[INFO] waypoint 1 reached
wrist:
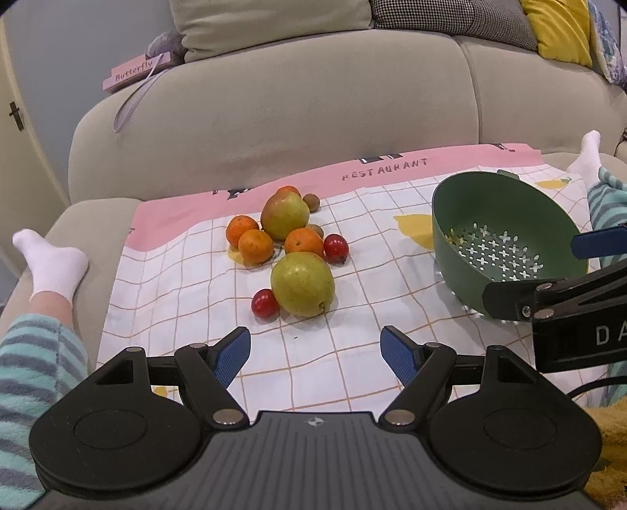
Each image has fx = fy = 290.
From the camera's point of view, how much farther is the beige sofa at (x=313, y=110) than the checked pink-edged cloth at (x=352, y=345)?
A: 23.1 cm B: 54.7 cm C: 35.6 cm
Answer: A
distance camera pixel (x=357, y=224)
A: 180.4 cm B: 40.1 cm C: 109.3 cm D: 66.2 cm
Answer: B
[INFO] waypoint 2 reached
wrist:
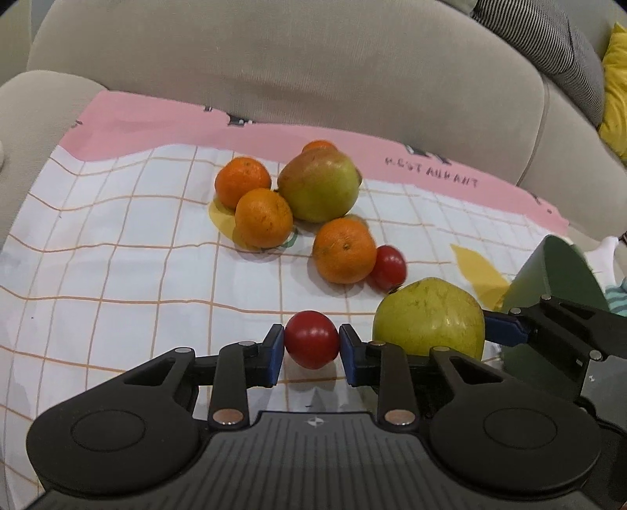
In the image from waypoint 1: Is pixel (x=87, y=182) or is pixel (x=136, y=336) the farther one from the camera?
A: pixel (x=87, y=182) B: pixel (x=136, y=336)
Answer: A
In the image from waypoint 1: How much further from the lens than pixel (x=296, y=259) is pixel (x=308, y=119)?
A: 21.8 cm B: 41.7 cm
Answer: A
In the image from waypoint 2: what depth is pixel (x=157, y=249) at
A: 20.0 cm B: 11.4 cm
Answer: A
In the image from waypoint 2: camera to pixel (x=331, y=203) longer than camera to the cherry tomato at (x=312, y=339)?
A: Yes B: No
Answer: A
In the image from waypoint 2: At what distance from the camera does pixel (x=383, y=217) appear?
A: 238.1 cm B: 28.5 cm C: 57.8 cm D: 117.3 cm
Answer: B
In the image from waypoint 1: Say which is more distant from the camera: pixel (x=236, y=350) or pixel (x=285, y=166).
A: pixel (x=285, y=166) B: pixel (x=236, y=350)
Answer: A
